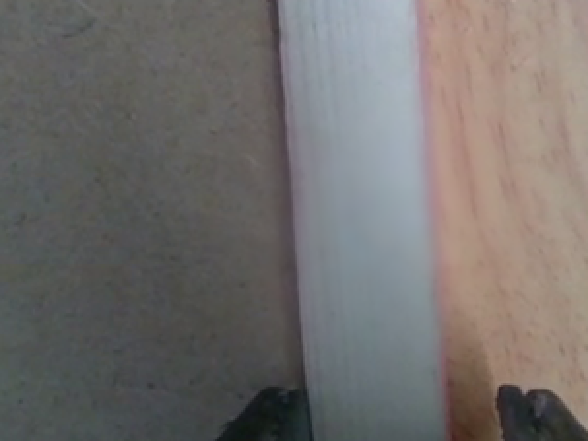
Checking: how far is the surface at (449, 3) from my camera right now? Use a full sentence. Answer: The distance from the camera to the surface at (449, 3) is 102 mm.
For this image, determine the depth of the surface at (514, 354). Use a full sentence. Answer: From the viewpoint of this photo, the surface at (514, 354) is 108 mm away.
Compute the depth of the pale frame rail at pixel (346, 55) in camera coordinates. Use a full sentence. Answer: The range from the camera to the pale frame rail at pixel (346, 55) is 101 mm.
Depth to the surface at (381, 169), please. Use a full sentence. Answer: The distance between the lens and the surface at (381, 169) is 102 mm.
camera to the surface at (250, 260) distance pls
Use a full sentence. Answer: The z-distance from the camera to the surface at (250, 260) is 108 mm.
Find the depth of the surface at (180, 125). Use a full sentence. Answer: The depth of the surface at (180, 125) is 107 mm.
